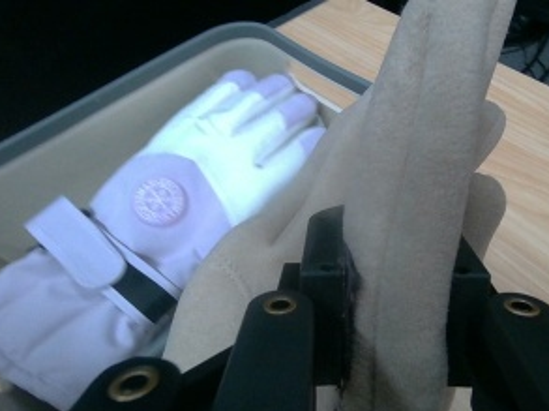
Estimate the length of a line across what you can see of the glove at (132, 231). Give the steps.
Actual span ~ 23.3 cm
Opposite edges: (7, 377), (264, 79)
Span in pixels = sqrt((264 - 7)**2 + (377 - 79)**2) = 394 px
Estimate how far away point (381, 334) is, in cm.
8.2
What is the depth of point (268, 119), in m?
0.276
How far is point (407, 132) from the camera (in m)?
0.084
